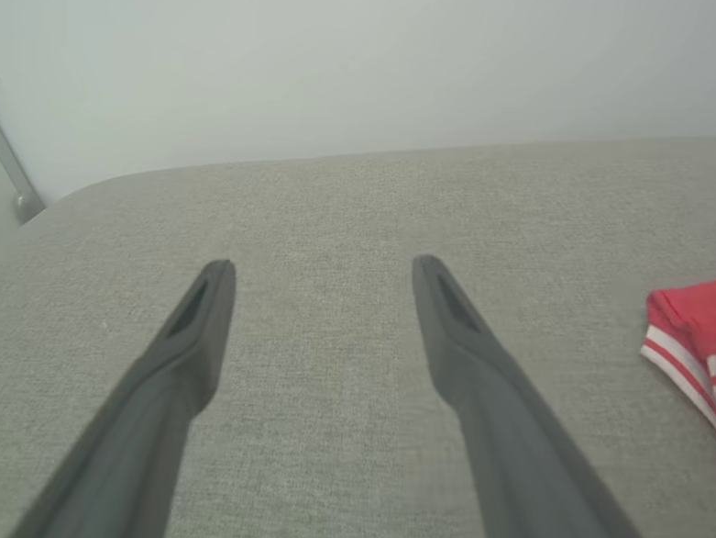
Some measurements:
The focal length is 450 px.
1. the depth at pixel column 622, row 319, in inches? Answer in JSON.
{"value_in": 9.3}
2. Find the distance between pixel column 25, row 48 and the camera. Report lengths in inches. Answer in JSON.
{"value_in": 24.4}
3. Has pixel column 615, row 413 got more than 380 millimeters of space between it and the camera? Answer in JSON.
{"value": false}
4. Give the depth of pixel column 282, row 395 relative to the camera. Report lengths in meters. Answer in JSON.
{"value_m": 0.224}
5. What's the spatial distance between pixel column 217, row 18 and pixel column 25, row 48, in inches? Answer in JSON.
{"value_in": 12.3}
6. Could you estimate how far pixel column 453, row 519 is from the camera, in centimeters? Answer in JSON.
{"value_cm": 17.8}
